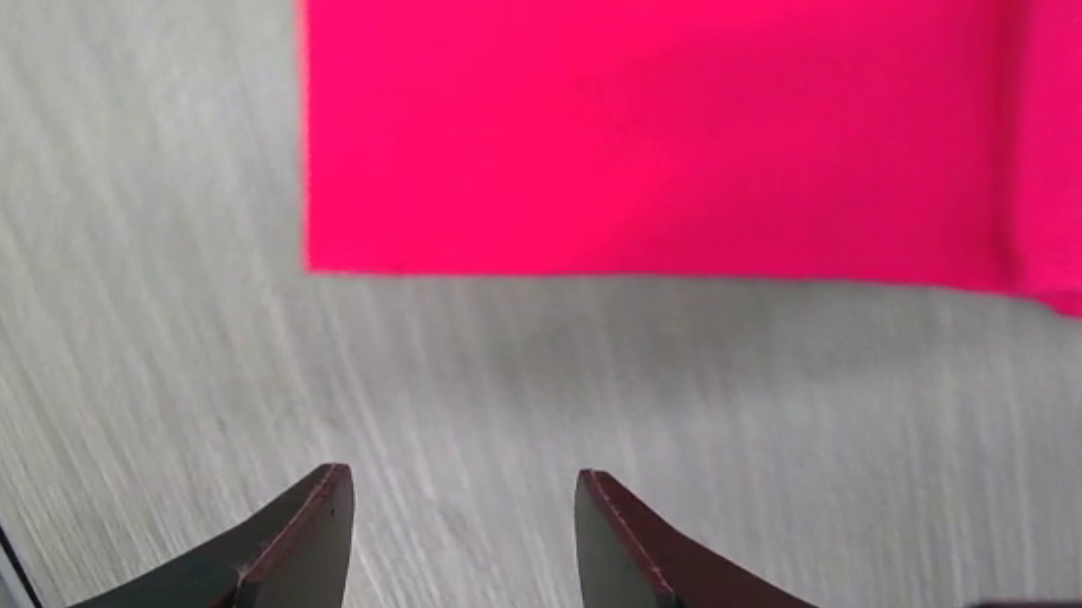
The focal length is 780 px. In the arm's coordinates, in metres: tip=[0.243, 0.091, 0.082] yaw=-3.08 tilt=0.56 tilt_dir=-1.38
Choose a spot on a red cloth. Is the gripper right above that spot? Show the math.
Red cloth: at (668, 101)
Going straight down, the gripper lands at: (483, 381)
Error right in the image: about 0.045 m
Error up in the image: about 0.073 m
Image right, in the arm's axes = (cos(yaw), sin(yaw)) = (cos(-3.08), sin(-3.08)) = (-0.998, -0.062)
Image up, in the arm's axes = (-sin(yaw), cos(yaw)) = (0.062, -0.998)
Move = error right * image right + error up * image up = 0.045 * (-0.998, -0.062) + 0.073 * (0.062, -0.998) = (-0.040, -0.076) m
New position = tip + move = (0.243, 0.091) + (-0.040, -0.076) = (0.203, 0.015) m
Distance to move = sqrt((-0.040)^2 + (-0.076)^2) = 0.086 m
Lined up (within 0.02 m)? 0.086 >= 0.02, so no
